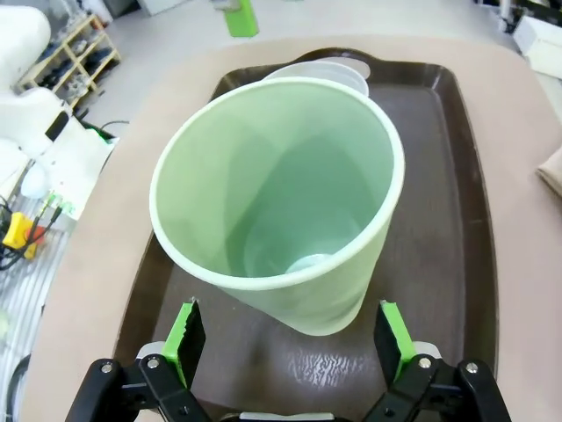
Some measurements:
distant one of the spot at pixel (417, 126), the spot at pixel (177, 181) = the spot at pixel (417, 126)
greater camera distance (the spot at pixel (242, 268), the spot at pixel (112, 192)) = the spot at pixel (112, 192)
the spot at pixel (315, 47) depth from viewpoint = 0.420 meters
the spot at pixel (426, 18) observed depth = 1.896 meters
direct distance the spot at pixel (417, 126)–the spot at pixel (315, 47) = 0.216 meters
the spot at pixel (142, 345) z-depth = 0.238 meters
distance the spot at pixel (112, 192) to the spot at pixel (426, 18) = 2.486 meters
